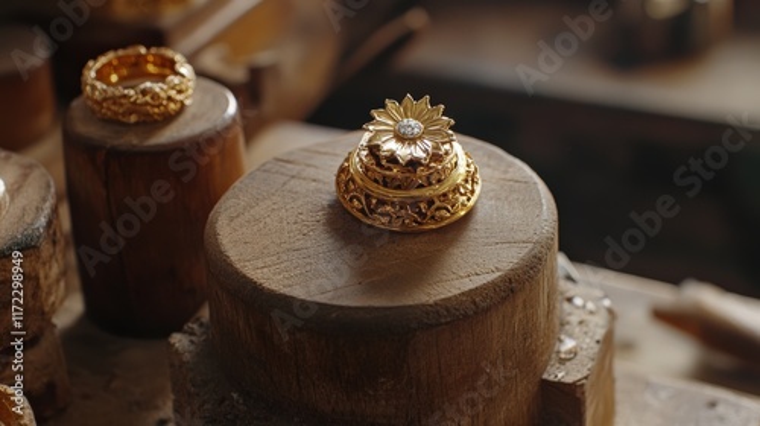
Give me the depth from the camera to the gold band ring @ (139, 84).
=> 34.9 cm
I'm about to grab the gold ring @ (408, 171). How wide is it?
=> 2.4 cm
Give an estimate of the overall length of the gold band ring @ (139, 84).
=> 2.1 cm
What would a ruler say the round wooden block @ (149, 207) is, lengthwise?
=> 5.1 cm
